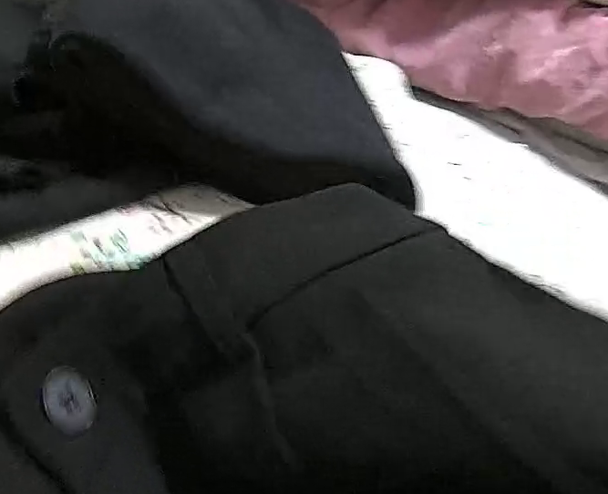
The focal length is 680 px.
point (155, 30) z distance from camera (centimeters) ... 31
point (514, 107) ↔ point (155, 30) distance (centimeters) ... 38
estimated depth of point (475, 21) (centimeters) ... 58
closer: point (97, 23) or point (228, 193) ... point (97, 23)
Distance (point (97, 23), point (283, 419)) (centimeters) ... 22
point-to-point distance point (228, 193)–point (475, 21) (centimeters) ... 35
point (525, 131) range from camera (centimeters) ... 59
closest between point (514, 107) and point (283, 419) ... point (283, 419)
